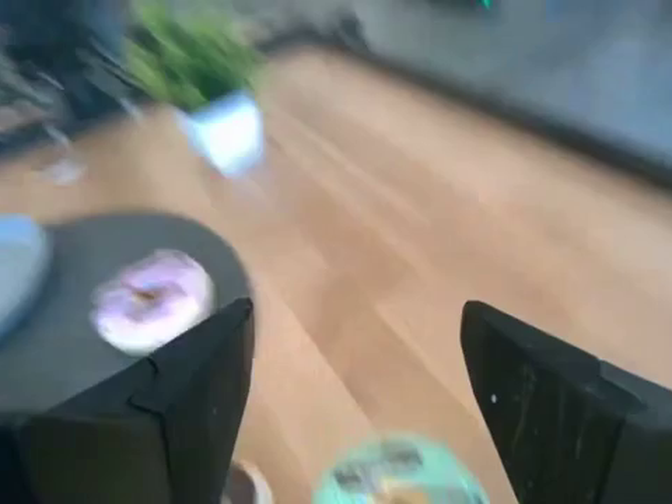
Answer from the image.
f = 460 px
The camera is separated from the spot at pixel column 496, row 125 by 18.2 inches.
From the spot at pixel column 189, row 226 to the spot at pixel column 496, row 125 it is 12.4 inches.
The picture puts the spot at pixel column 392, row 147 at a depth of 18.1 inches.
